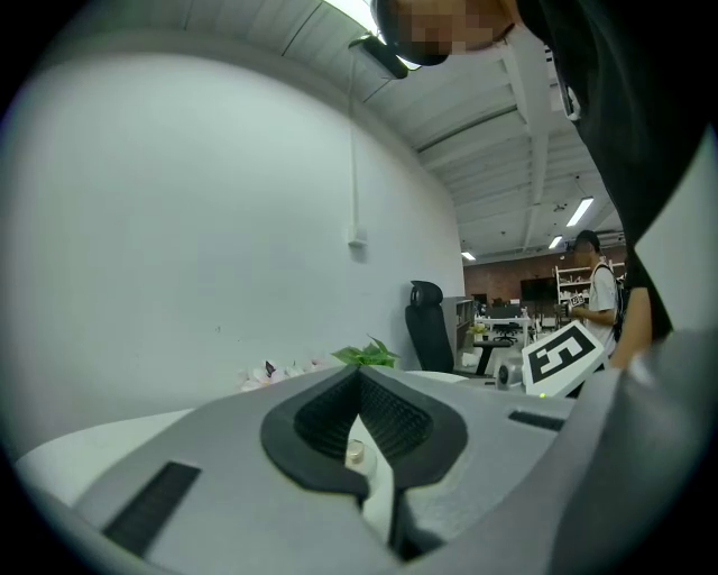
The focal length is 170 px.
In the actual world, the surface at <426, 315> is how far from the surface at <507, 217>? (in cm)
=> It's about 353.1 centimetres.
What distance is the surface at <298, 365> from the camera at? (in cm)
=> The depth is 51.5 centimetres.
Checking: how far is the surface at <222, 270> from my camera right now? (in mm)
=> It's about 386 millimetres away.
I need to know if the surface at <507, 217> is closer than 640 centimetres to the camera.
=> yes
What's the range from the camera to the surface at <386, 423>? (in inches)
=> 3.0 inches from the camera.
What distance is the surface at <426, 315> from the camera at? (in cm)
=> About 90.2 centimetres.
